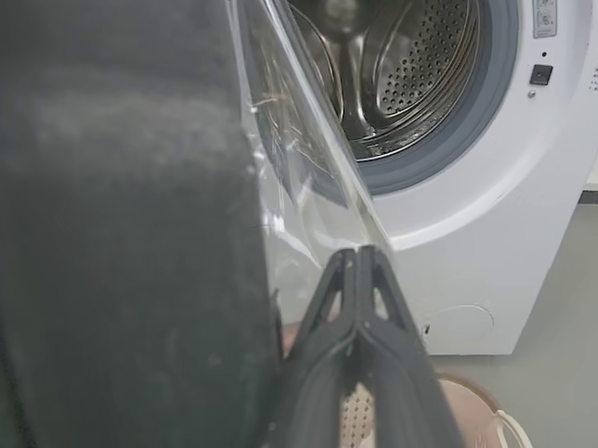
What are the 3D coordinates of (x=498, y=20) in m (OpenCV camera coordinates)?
(0.209, -0.217, 0.462)

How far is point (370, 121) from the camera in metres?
0.927

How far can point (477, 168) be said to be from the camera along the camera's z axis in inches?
21.93

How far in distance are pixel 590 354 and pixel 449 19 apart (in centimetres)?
67.6

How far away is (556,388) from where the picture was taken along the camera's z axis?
70.9cm

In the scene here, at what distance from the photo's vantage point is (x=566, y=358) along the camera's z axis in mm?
759

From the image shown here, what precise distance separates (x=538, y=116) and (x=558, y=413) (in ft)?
1.563

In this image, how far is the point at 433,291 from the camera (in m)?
0.647

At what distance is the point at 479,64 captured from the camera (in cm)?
50.1

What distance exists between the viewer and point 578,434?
0.635 metres

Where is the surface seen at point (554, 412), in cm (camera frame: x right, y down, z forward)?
(40.3, 30.1, 67.0)

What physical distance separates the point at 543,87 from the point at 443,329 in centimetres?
38.2

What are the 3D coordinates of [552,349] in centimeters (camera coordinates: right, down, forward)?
(46.2, 23.1, 77.8)

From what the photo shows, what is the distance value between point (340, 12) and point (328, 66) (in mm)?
95

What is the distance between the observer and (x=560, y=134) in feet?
1.664

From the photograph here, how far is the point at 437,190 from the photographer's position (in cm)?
57.5
